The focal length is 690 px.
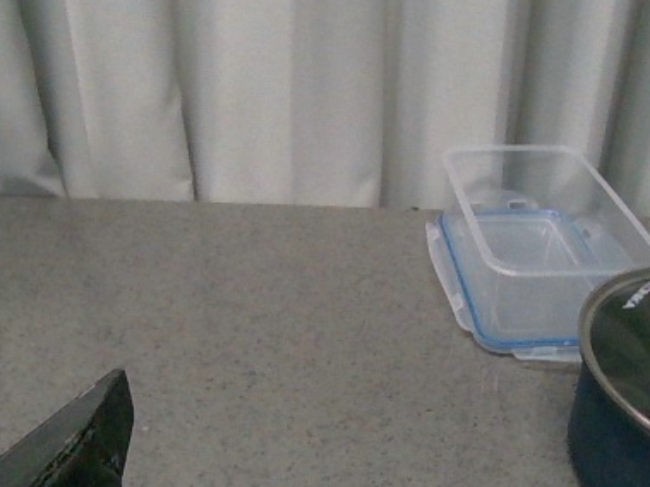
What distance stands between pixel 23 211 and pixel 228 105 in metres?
0.248

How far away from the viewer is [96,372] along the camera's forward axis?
501mm

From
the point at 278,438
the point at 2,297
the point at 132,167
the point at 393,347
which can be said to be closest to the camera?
the point at 278,438

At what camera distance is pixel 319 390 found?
1.572 ft

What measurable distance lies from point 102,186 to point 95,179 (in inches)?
0.45

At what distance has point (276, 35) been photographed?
2.015 feet

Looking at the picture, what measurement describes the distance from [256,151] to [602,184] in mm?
327

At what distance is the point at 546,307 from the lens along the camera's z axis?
1.539 feet

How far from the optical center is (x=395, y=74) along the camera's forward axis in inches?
25.30

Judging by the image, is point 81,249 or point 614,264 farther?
point 81,249

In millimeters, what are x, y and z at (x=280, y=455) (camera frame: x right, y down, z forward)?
(-28, 133, 431)

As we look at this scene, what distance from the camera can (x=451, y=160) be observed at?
636 millimetres

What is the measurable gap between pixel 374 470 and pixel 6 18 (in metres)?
0.509

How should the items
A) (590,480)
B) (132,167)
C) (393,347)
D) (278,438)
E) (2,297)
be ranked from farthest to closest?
(132,167) → (2,297) → (393,347) → (278,438) → (590,480)

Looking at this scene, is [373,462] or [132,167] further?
[132,167]

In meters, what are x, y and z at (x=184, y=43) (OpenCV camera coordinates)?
(-0.132, -0.188, 0.642)

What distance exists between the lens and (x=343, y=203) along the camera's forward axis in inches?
27.82

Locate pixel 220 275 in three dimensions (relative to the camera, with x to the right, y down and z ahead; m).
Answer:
(-0.092, 0.028, 0.610)

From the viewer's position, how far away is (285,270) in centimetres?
61.7

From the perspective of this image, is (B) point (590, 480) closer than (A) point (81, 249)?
Yes

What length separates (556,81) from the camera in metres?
0.639

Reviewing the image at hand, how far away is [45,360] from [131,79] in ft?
0.898

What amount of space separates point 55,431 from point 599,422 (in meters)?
0.340
